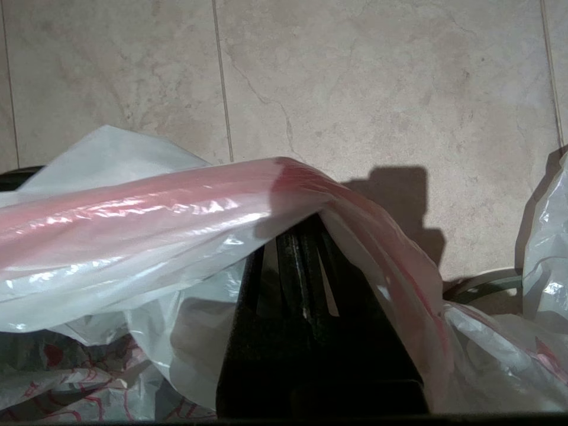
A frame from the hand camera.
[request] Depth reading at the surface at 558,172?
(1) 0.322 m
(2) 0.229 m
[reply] 1
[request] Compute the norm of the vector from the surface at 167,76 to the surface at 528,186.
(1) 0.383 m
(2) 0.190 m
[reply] 1
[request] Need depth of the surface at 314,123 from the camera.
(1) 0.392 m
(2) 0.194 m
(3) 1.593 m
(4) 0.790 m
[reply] 1
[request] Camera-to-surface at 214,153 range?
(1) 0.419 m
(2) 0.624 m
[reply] 1
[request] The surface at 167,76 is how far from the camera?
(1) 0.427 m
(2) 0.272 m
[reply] 1
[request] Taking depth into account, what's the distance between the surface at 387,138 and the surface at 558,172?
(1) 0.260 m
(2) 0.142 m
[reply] 2
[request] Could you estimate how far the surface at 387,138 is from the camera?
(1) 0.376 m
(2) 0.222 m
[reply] 1
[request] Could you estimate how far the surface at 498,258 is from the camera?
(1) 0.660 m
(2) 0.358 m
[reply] 2
